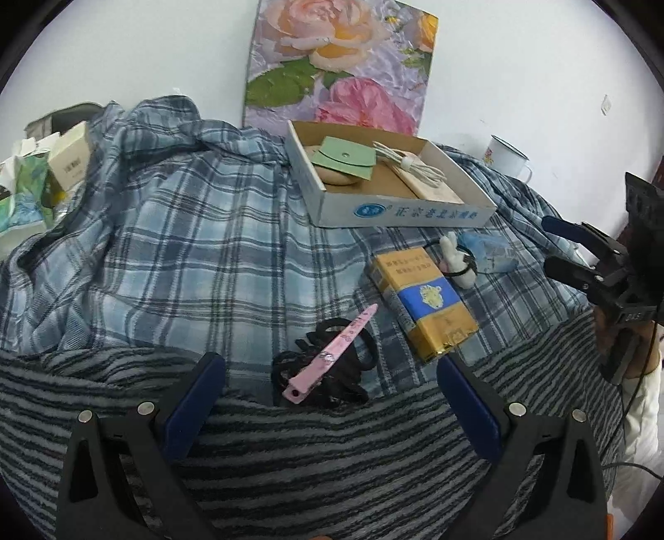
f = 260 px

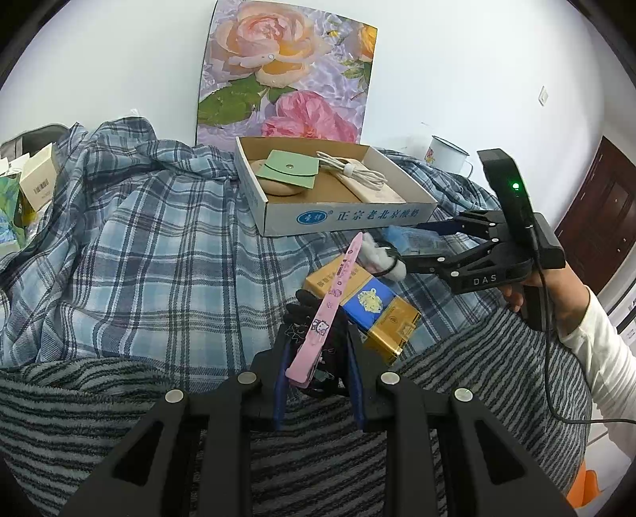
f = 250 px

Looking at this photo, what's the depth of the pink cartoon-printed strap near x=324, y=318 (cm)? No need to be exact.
Around 11 centimetres.
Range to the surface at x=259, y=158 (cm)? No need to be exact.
Around 33 centimetres.
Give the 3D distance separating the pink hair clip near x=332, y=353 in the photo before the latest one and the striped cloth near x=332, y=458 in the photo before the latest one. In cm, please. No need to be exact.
Around 5 centimetres.
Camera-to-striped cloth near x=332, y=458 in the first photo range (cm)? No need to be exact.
Around 9 centimetres.
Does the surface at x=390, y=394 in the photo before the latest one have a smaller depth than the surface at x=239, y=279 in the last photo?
Yep.
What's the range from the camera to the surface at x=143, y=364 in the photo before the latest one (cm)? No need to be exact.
Around 11 centimetres.
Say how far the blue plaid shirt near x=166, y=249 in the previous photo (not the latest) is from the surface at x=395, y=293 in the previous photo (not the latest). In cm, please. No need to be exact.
Around 19 centimetres.
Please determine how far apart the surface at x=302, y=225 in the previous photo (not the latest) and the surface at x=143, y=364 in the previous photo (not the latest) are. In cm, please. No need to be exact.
Around 17 centimetres.
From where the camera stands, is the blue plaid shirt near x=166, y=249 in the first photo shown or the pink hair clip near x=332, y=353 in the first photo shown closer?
The pink hair clip.
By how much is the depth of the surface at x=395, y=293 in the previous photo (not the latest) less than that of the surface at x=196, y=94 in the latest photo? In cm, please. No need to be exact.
13 centimetres.
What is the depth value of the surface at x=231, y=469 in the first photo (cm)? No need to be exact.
Around 7 centimetres.
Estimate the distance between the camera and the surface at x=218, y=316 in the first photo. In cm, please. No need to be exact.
Around 16 centimetres.
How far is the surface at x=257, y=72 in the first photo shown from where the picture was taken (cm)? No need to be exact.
Around 27 centimetres.
